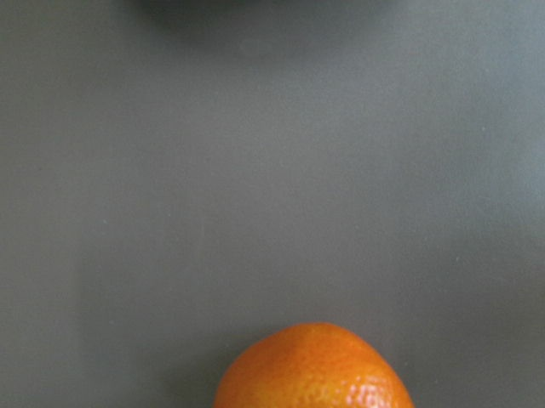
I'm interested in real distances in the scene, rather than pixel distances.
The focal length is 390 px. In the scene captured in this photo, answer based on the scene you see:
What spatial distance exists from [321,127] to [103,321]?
0.404 ft

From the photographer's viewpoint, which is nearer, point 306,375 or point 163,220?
point 306,375

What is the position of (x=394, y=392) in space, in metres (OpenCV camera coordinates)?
(0.038, 0.059, 0.122)

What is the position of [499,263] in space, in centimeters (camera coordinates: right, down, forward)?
(9.8, 2.7, 17.1)

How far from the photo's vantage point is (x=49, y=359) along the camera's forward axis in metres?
0.16

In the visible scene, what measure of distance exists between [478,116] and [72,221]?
0.18m

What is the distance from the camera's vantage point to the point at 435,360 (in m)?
0.17

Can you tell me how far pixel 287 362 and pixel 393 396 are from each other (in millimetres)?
34

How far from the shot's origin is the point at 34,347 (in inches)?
6.33

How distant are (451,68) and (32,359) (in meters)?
0.22

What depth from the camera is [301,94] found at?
0.568 ft

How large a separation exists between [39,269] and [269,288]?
9.6 centimetres

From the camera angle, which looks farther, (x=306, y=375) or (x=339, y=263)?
(x=339, y=263)

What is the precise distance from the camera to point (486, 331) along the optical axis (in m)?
0.17

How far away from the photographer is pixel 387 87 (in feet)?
0.57

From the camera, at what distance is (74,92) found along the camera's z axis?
0.17 m

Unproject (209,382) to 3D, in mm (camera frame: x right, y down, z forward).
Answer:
(-27, 74, 162)

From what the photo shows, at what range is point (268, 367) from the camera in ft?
0.41

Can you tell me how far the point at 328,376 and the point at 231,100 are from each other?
11.6 cm

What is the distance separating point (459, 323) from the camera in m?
0.17

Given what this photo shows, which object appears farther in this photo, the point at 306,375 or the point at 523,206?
the point at 523,206
